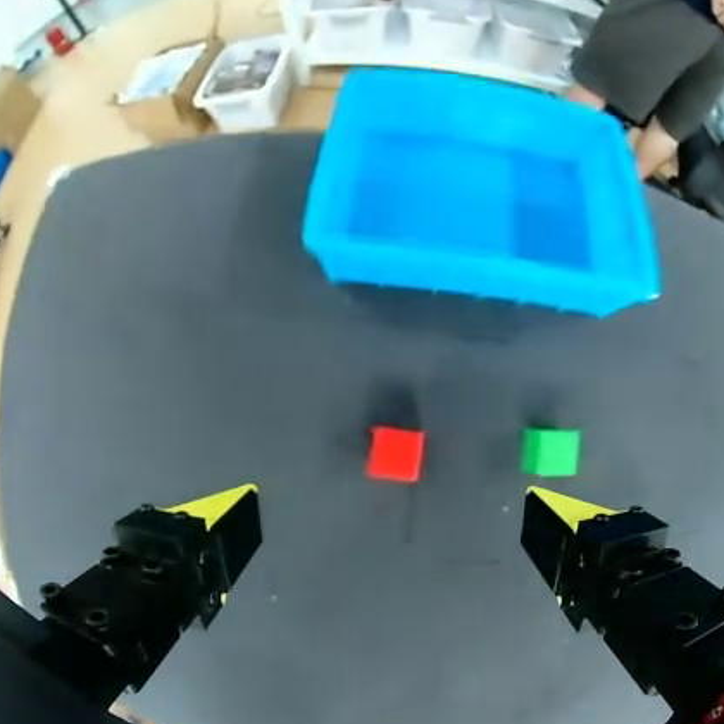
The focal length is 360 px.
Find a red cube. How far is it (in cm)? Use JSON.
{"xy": [397, 449], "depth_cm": 21.6}
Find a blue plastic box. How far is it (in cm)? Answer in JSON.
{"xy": [457, 185], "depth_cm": 27.3}
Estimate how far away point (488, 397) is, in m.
0.250
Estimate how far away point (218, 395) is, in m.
0.244
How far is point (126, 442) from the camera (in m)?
0.234
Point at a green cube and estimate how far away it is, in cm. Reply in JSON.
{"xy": [550, 454], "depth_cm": 21.7}
